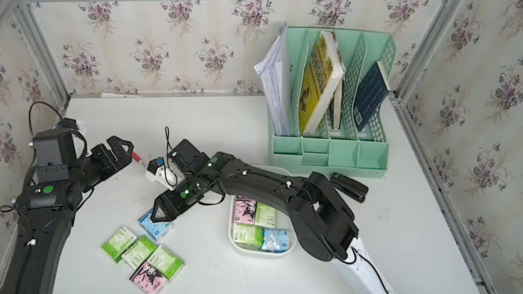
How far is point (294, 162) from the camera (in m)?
1.003
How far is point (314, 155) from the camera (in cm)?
99.8
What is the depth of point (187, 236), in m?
0.913
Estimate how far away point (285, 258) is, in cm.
86.9
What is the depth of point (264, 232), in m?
0.886
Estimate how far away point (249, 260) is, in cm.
86.9
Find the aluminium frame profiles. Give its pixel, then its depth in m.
(465, 236), 0.963 m
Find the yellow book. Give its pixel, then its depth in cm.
(315, 103), 99.6 cm
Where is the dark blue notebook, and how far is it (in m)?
(367, 101), 1.087 m
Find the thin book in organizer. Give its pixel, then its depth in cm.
(337, 105), 105.3 cm
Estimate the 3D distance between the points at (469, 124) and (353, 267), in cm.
63.3
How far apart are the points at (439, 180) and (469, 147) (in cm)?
16.4
